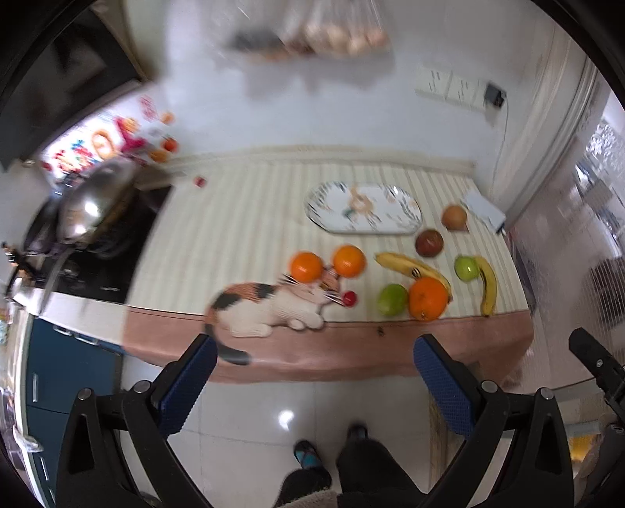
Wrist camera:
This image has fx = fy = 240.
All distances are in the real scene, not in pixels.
straight-line distance the spot at x=122, y=335 to the spot at x=484, y=291:
847 millimetres
lens-to-spot at x=122, y=335 distance:
410 millimetres
range to the spot at x=292, y=229:
546 millimetres
the spot at x=242, y=314 to the spot at x=292, y=229 straight line:
221 millimetres
the spot at x=398, y=313 observed depth:
421 millimetres
distance from camera to the spot at x=242, y=314:
446 millimetres
